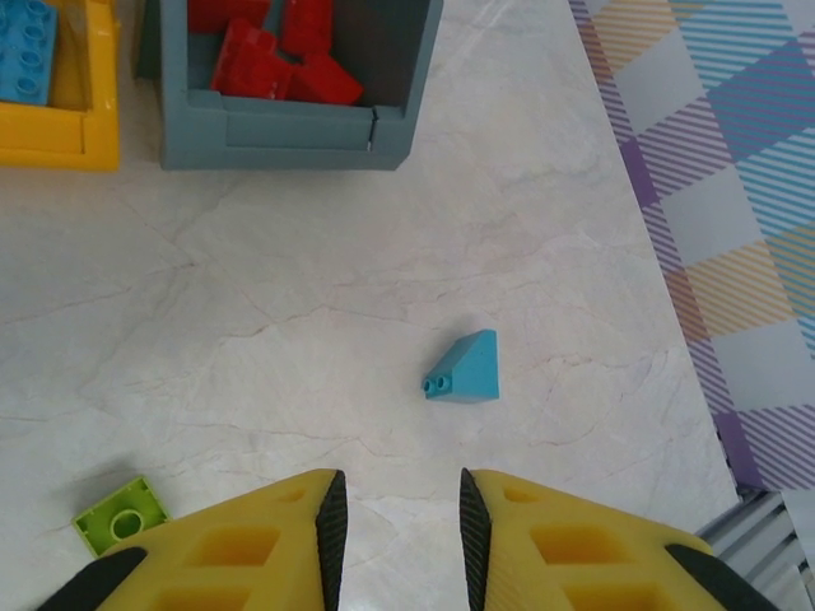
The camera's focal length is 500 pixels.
Would the orange bin seen at (51, 153) mostly fit inside a crop of the image's left half?
(A) yes
(B) no
=> A
Drag the orange bin seen at (51, 153) horizontally toward the nearest side edge of the frame. Which of its sides is at the back, left or right?
(A) left
(B) right
=> B
